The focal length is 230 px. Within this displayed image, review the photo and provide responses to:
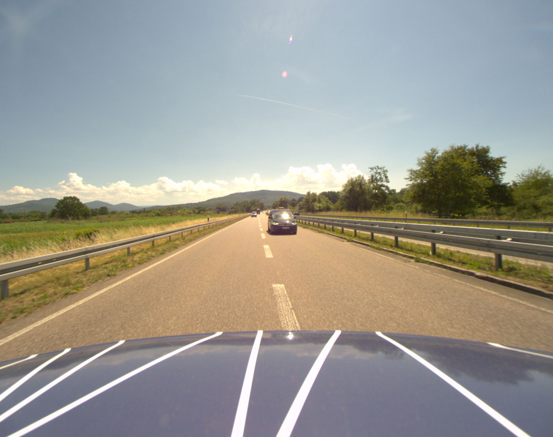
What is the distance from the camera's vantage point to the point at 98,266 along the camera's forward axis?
707 cm

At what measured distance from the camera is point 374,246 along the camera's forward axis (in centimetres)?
1041

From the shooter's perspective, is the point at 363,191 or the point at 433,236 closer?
the point at 433,236

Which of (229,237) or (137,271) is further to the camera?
(229,237)

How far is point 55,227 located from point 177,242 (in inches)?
2071

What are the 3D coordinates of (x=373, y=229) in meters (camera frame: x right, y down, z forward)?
(4.39, 0.50, 11.02)

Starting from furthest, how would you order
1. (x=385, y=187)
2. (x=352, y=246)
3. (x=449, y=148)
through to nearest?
(x=385, y=187), (x=449, y=148), (x=352, y=246)

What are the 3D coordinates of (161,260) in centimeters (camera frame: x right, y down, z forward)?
(-425, 154, 815)

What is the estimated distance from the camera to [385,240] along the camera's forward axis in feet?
39.4

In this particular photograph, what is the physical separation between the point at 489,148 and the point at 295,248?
4961 centimetres

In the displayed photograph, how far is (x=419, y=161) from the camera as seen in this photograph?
114 ft

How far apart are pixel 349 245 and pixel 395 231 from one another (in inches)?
80.1

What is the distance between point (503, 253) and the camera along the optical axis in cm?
547

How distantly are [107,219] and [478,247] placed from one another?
250 ft

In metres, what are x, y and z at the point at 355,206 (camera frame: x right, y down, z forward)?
(20.87, -3.13, 64.14)

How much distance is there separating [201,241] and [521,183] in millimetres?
65725

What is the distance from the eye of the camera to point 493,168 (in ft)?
142

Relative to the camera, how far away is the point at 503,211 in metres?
50.7

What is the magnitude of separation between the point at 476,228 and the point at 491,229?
1133 millimetres

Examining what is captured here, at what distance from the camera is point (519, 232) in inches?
638

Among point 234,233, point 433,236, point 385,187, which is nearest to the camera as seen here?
point 433,236

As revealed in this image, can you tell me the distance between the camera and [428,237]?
7.59 meters

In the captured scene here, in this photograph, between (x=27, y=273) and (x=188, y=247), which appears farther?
(x=188, y=247)
